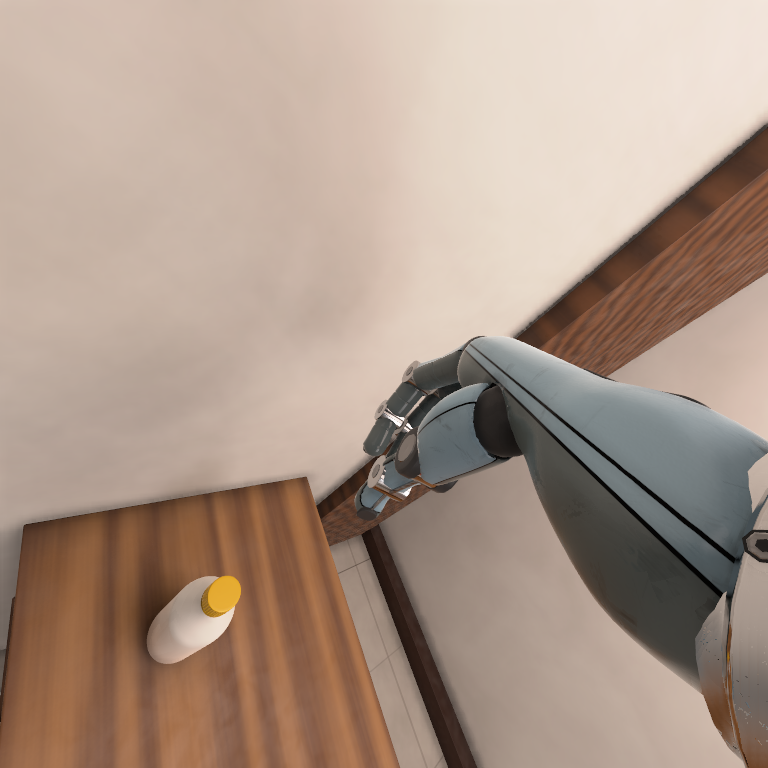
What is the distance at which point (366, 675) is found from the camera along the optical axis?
20.00 inches

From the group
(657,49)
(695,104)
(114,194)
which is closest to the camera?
(114,194)

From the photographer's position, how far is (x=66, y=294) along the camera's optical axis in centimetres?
20.2

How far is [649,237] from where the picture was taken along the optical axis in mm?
423

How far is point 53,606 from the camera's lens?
358 mm

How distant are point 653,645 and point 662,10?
36.9cm

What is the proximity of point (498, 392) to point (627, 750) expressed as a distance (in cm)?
145.5

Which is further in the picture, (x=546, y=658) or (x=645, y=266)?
(x=546, y=658)

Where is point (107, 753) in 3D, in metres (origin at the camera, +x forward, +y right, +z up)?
(0.321, -0.282, -0.377)

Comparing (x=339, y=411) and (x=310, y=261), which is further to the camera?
(x=339, y=411)

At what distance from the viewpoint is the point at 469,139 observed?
230mm

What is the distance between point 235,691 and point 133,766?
10.5 centimetres

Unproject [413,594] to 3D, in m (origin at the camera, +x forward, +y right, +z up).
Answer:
(1.426, 0.134, -0.954)

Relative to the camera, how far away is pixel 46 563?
0.375 metres

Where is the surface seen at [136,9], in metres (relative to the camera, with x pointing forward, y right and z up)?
(0.129, -0.101, 0.153)

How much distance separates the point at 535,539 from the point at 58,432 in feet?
4.112

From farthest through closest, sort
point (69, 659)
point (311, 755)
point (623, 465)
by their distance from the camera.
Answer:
1. point (311, 755)
2. point (69, 659)
3. point (623, 465)

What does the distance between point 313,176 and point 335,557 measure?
1.539 meters

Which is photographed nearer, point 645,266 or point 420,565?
point 645,266

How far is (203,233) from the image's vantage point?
206 millimetres

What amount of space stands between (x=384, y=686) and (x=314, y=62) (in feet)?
5.612

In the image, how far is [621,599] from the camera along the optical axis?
0.053 m

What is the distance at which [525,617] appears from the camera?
109.8 cm
